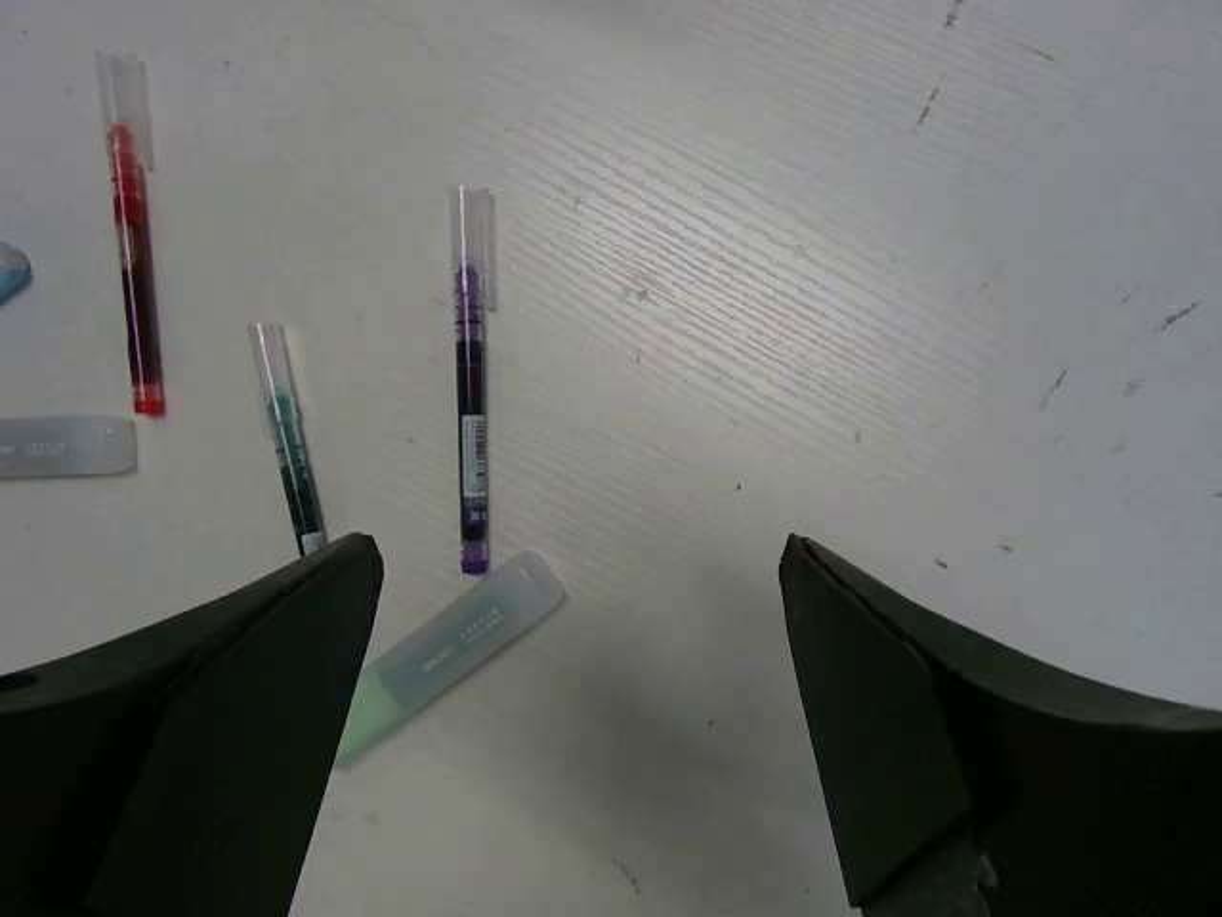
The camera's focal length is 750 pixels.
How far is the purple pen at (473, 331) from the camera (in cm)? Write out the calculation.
Physical size: about 14.2 cm
Opposite edges: (471, 187), (479, 573)
Size in pixels = sqrt((479 - 471)^2 + (573 - 187)^2) = 386 px
Depth = focal length * physical size / size in pixels = 750 * 14.2 / 386 = 27.6 cm
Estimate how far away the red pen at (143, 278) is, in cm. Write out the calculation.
Physical size: about 14.4 cm
Opposite edges: (119, 56), (158, 415)
Size in pixels = sqrt((158 - 119)^2 + (415 - 56)^2) = 361 px
Depth = focal length * physical size / size in pixels = 750 * 14.4 / 361 = 29.9 cm
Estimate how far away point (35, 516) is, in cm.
31.1
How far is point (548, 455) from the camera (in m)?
0.28
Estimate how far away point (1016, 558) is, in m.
0.25
